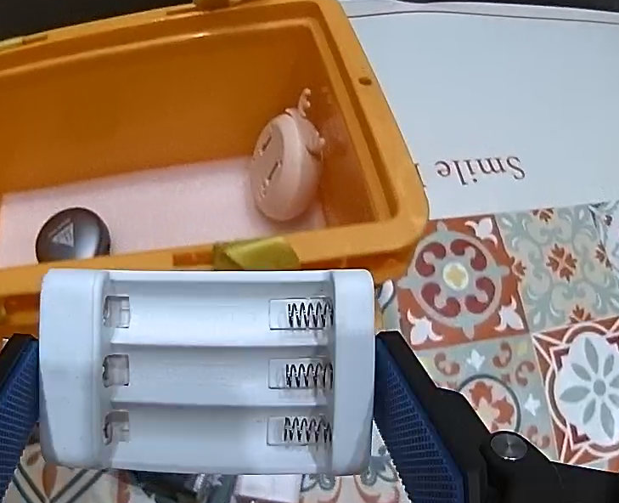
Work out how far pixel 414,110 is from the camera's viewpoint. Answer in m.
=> 0.457 meters
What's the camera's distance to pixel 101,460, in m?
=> 0.102 meters
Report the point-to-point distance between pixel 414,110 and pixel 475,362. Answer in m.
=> 0.233 meters
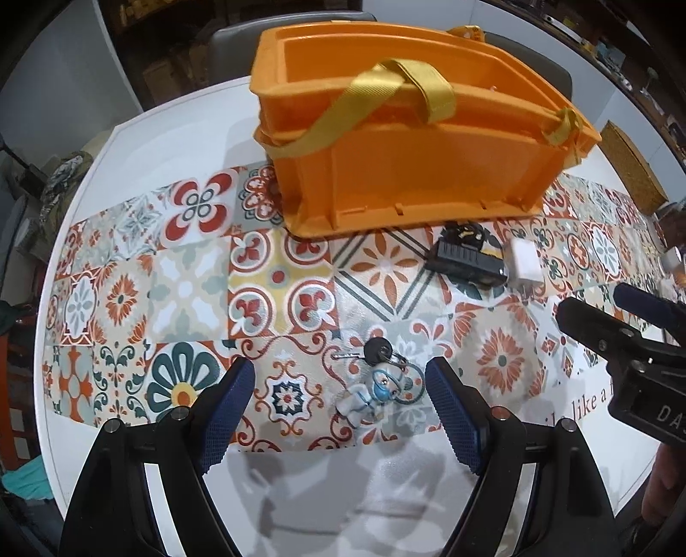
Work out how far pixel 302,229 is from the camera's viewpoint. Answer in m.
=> 0.218 meters
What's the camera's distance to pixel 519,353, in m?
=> 0.197 meters
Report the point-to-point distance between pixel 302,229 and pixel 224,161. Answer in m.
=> 0.163 meters
